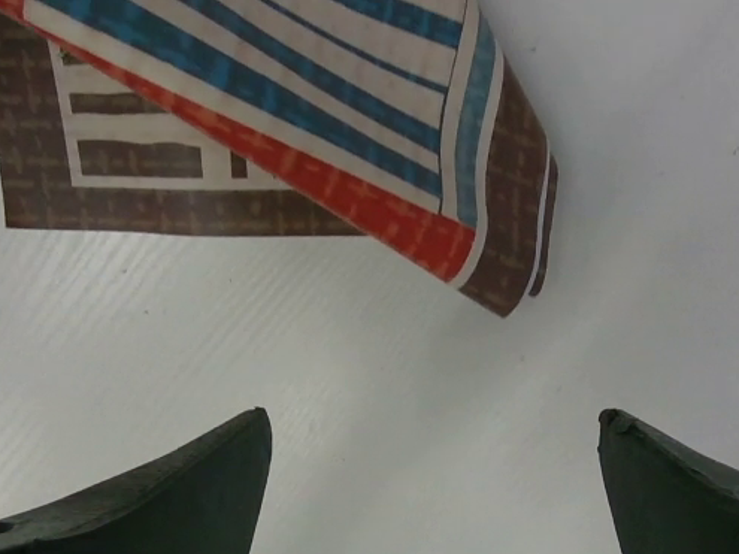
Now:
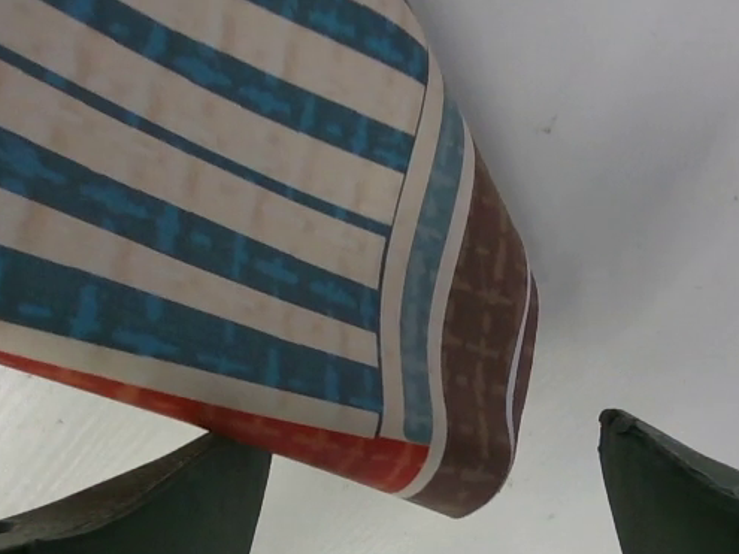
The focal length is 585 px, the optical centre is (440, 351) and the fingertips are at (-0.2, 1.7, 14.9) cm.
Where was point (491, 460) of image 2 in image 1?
[521, 254]
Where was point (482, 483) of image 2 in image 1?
[517, 270]
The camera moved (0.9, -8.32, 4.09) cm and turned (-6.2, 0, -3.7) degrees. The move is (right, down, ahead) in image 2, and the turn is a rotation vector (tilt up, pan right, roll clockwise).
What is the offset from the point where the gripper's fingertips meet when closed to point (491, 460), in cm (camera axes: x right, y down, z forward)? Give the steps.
Match in image 1: (521, 254)
Lens distortion: small
With the camera's turn undone = (521, 254) rotated by (6.2, 0, 3.7) degrees = (531, 193)
Shift in y = 193 - 460 = -267 px
Pixels from centre = 193 - 351 = -158 px
Depth = (focal length * move down - pixels from centre * move ahead) / shift = (585 * (-8.32) - (-158) * 4.09) / (-267) = (-4867.2 - (-646.22)) / (-267) = -4220.98 / (-267) = 15.8 cm
Right of the camera = (x - centre x) * depth / focal length = (491 - 440) * 15.8 / 585 = 1.4 cm
Down from the camera = (y - centre y) * depth / focal length = (460 - 351) * 15.8 / 585 = 2.9 cm
Offset = (right, down, depth) - fingertips = (1.4, 2.9, 15.8) - (-0.2, 1.7, 14.9) = (1.6, 1.2, 0.9) cm
Would the fingertips close on that exact spot? maybe
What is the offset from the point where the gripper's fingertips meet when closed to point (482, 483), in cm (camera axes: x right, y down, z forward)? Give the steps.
Match in image 1: (517, 270)
Lens distortion: small
With the camera's turn undone = (517, 270) rotated by (6.2, 0, 3.7) degrees = (526, 210)
Shift in y = 210 - 483 = -273 px
Pixels from centre = 210 - 351 = -141 px
Depth = (focal length * move down - pixels from centre * move ahead) / shift = (585 * (-8.32) - (-141) * 4.09) / (-273) = (-4867.2 - (-576.69)) / (-273) = -4290.51 / (-273) = 15.7 cm
Right of the camera = (x - centre x) * depth / focal length = (482 - 440) * 15.7 / 585 = 1.1 cm
Down from the camera = (y - centre y) * depth / focal length = (483 - 351) * 15.7 / 585 = 3.5 cm
Offset = (right, down, depth) - fingertips = (1.1, 3.5, 15.7) - (-0.2, 1.7, 14.9) = (1.3, 1.8, 0.8) cm
Would the fingertips close on that exact spot? maybe
